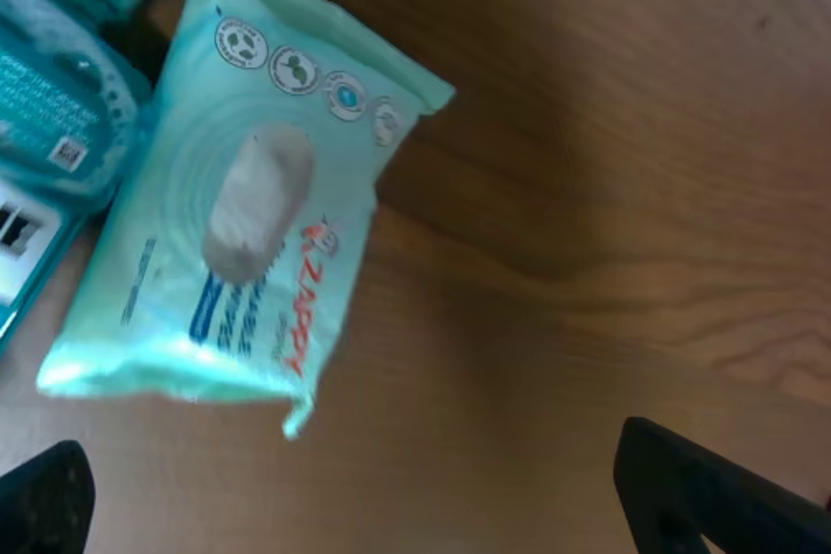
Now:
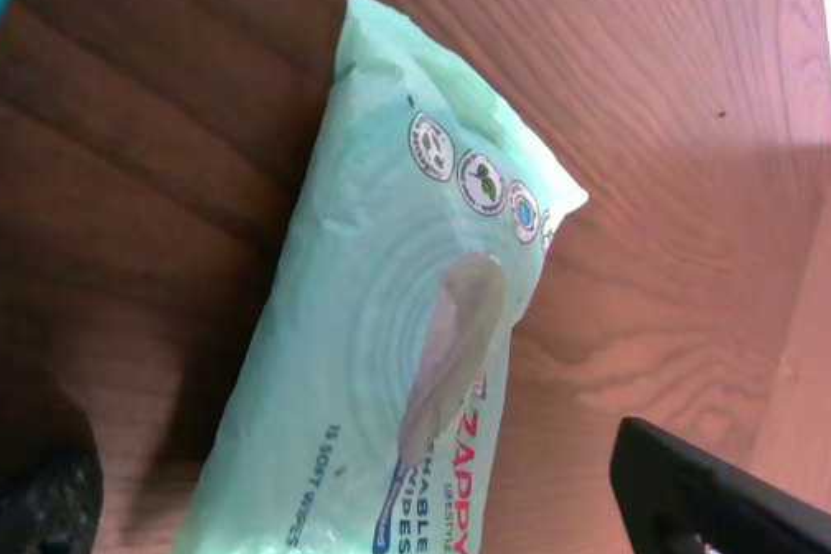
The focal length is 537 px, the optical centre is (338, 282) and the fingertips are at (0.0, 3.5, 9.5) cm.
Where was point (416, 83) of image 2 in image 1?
out of view
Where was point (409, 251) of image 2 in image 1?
[216, 119]
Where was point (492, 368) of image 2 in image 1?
[342, 231]
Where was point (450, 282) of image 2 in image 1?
[252, 143]
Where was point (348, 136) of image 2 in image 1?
[181, 36]
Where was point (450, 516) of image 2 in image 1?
[283, 337]
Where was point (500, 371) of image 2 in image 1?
[355, 237]
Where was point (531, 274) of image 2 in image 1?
[361, 149]
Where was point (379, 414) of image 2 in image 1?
[186, 235]
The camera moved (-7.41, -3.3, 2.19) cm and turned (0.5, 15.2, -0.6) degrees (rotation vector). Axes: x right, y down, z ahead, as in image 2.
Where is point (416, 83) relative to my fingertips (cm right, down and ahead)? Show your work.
Same point in image 1: out of view, so can't triangulate
Estimated depth ≈ 10.4 cm
Right of the camera = (x - centre x) * depth / focal length = (416 - 338) * 10.4 / 537 = 1.5 cm
Down from the camera = (y - centre y) * depth / focal length = (83 - 282) * 10.4 / 537 = -3.9 cm
Offset = (right, down, depth) - fingertips = (1.5, -3.9, 10.4) - (0.0, 3.5, 9.5) = (1.5, -7.4, 0.9) cm
If I closed now, would that point be between the fingertips? no
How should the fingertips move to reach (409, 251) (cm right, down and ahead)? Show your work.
Same point in image 1: (216, 119)
Lens distortion: small
Corrected for the turn = (216, 119) rotated by (-0.5, -15.2, 0.6) degrees = (55, 105)
Disparity in x = 55 - 409 = -354 px
Pixels from centre = 55 - 338 = -283 px
Depth = (focal length * move right - pixels from centre * move ahead) / disparity = (537 * (-7.41) - (-283) * 2.19) / (-354) = (-3979.17 - (-619.77)) / (-354) = -3359.4 / (-354) = 9.5 cm
Right of the camera = (x - centre x) * depth / focal length = (409 - 338) * 9.5 / 537 = 1.3 cm
Down from the camera = (y - centre y) * depth / focal length = (251 - 282) * 9.5 / 537 = -0.5 cm
Offset = (right, down, depth) - fingertips = (1.3, -0.5, 9.5) - (0.0, 3.5, 9.5) = (1.3, -4.0, 0.0) cm
If I closed now, would that point be between the fingertips? no
